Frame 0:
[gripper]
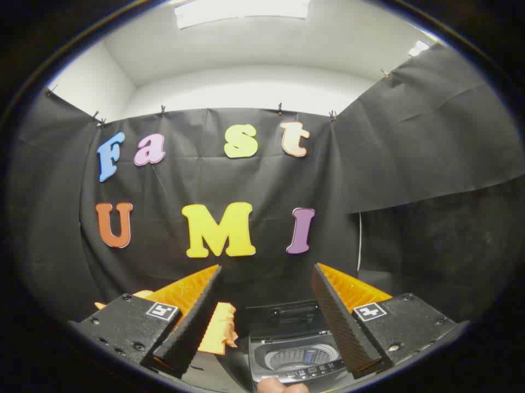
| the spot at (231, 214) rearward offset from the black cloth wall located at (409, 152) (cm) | 40.9 |
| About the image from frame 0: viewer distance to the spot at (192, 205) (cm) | 89.3 |
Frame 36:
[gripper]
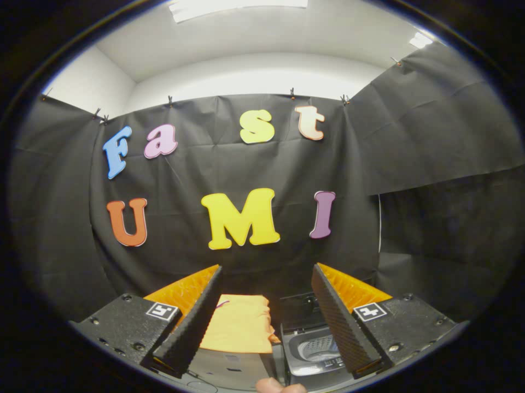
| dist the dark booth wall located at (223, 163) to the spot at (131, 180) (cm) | 59.7 |
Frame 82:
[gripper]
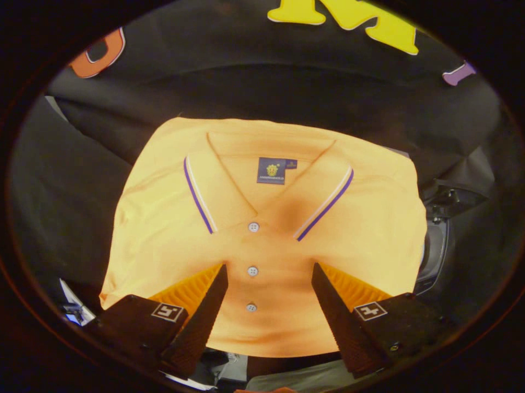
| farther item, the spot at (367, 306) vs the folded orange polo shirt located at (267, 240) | folded orange polo shirt located at (267, 240) |
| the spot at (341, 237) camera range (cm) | 15.0 |
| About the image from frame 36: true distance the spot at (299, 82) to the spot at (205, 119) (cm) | 76.3 |
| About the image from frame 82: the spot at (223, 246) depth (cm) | 15.5 |
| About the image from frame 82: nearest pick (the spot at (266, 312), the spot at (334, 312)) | spot at (334, 312) |
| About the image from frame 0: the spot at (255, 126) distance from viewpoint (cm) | 104.5 |
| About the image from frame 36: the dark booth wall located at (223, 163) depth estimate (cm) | 91.3 |
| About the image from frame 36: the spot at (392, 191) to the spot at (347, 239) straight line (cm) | 41.4 |
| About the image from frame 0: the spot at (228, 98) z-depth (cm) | 107.5 |
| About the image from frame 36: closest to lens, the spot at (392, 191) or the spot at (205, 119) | spot at (392, 191) |
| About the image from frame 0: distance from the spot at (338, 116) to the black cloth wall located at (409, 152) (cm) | 68.4 |
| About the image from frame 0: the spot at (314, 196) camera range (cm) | 100.0 |
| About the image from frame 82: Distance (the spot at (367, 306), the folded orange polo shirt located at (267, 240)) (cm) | 10.8 |
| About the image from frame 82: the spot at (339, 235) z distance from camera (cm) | 15.1 |
